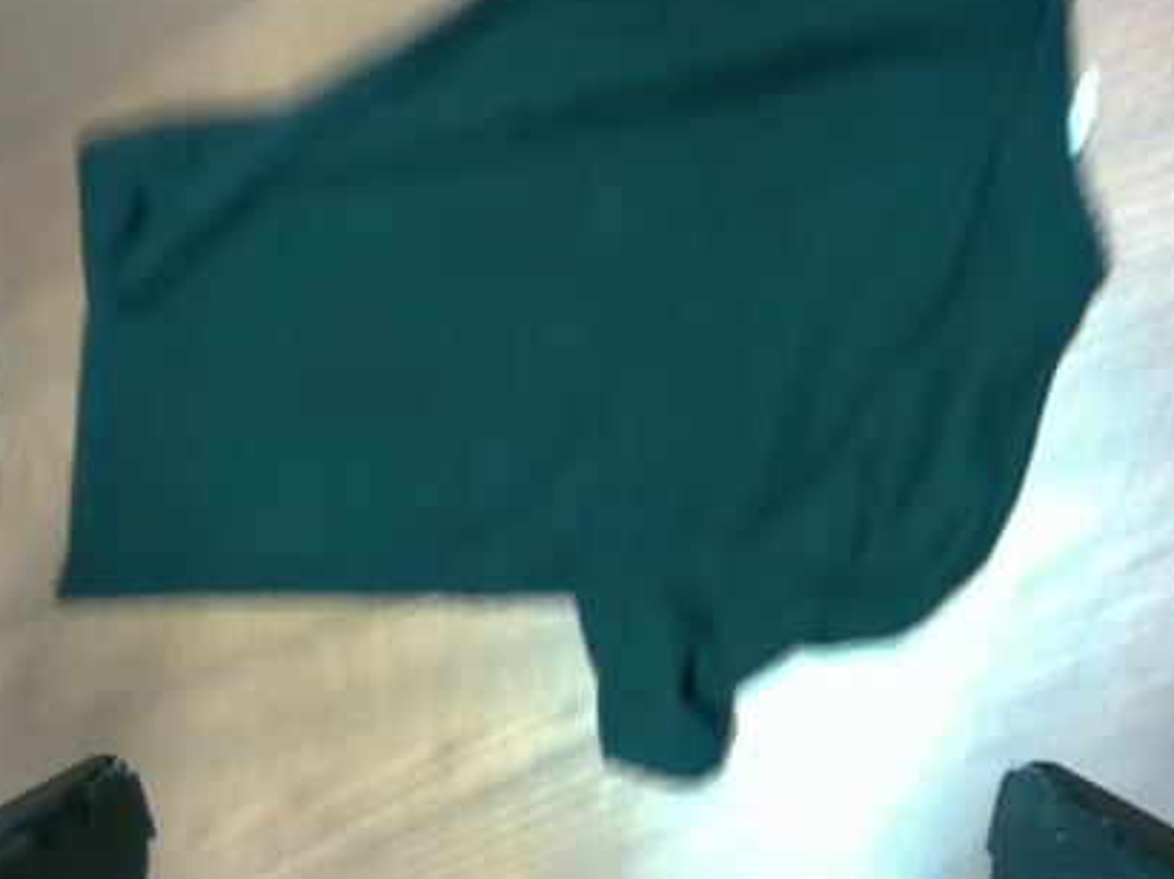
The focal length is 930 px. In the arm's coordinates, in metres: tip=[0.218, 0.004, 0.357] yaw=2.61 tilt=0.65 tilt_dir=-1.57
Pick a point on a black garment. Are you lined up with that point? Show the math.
Black garment: at (591, 316)
Spot straight below the gripper: (854, 635)
Error right in the picture ~ -0.134 m
Error up in the picture ~ 0.169 m
Picture right, in the arm's axes = (cos(yaw), sin(yaw)) = (cos(2.61), sin(2.61)) = (-0.862, 0.507)
Picture up, in the arm's axes = (-sin(yaw), cos(yaw)) = (-0.507, -0.862)
Move = error right * picture right + error up * picture up = -0.134 * (-0.862, 0.507) + 0.169 * (-0.507, -0.862) = (0.030, -0.214) m
Target = tip + move = (0.218, 0.004) + (0.030, -0.214) = (0.248, -0.210) m
Length of the move = sqrt(0.030**2 + (-0.214)**2) = 0.216 m
Lined up (within 0.02 m)? 0.216 >= 0.02, so no
